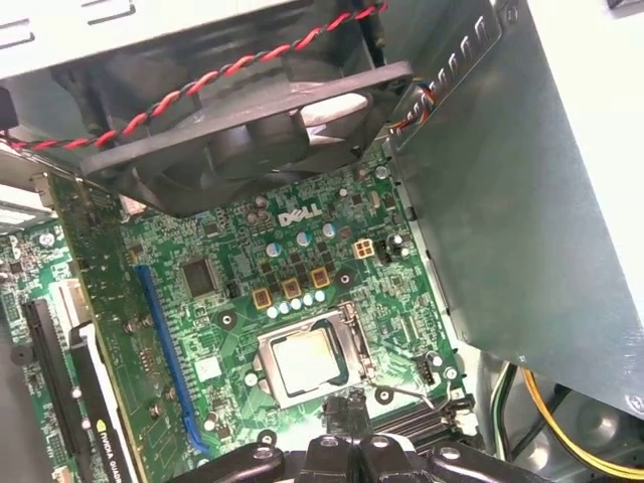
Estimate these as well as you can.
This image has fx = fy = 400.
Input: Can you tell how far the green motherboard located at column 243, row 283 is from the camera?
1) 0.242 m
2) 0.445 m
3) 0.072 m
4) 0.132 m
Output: 1)
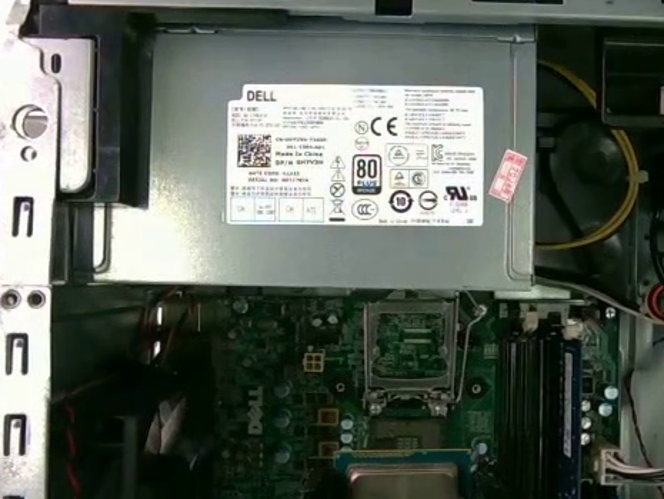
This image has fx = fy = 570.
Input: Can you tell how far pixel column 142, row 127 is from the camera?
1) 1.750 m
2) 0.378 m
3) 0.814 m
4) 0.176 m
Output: 4)
